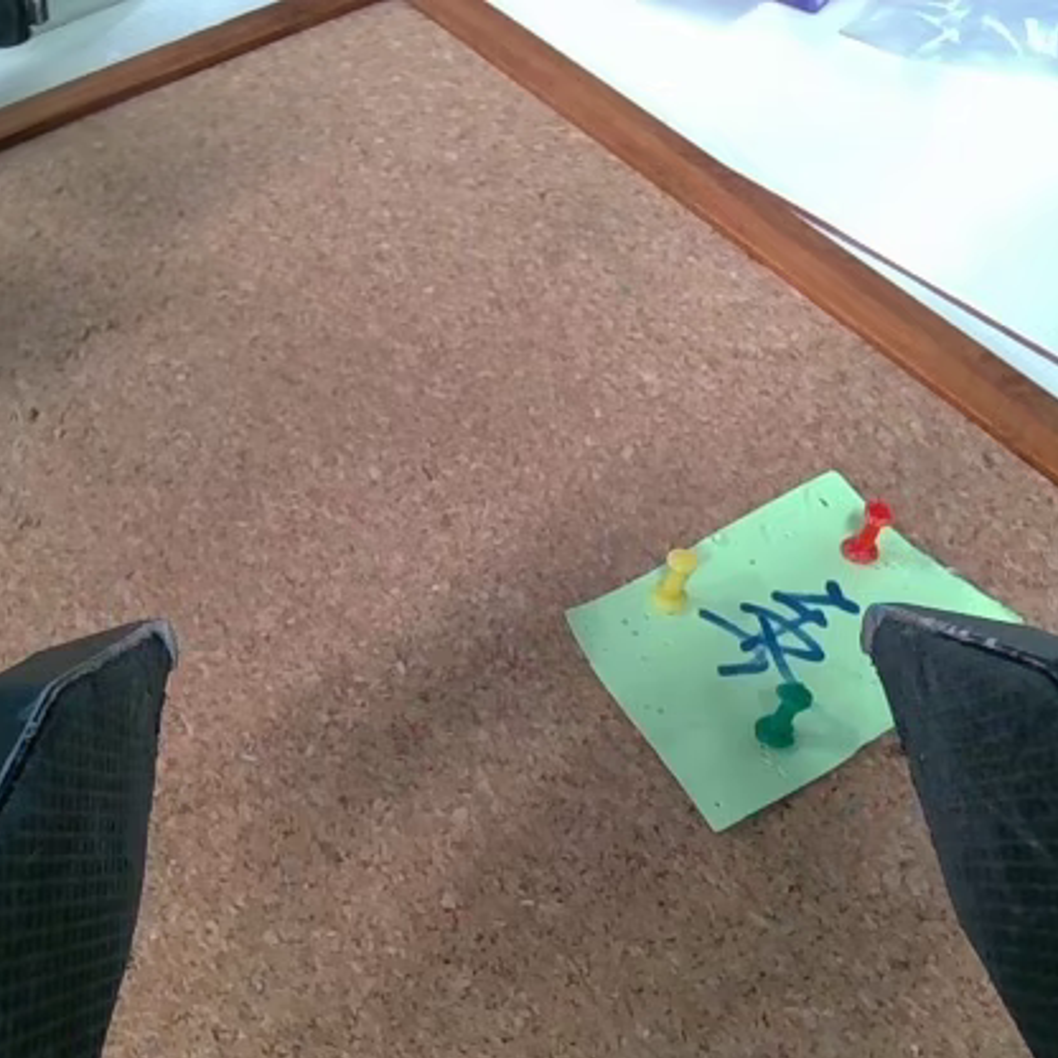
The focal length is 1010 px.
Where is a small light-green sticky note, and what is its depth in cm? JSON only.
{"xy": [764, 598], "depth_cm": 19.5}
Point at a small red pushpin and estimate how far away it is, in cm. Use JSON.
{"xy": [858, 548], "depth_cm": 19.9}
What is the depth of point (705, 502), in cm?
20.9
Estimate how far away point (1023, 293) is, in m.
0.25
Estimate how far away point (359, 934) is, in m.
0.17
